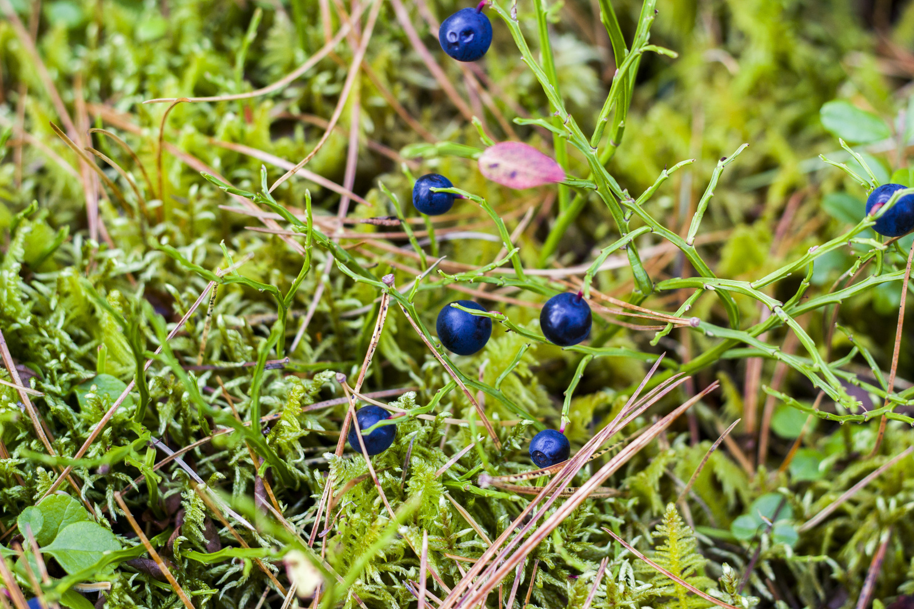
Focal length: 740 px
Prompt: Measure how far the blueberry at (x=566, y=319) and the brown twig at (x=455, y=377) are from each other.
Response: 24mm.

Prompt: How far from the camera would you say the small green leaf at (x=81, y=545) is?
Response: 115mm.

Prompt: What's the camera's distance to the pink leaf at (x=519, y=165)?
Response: 109mm.

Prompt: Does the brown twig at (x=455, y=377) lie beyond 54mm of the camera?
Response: Yep.

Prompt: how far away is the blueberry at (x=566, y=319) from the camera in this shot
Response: 108mm.

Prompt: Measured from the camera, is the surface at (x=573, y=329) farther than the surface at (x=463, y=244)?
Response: Nope.

